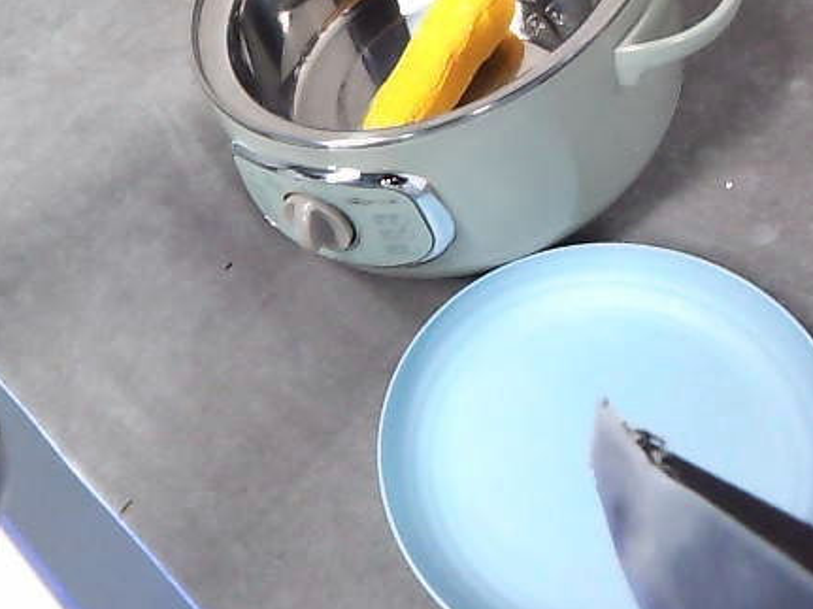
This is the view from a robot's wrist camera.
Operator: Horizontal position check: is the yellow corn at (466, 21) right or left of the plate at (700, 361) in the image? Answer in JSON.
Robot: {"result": "left"}
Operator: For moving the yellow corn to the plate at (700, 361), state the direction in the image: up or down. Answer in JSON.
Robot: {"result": "down"}
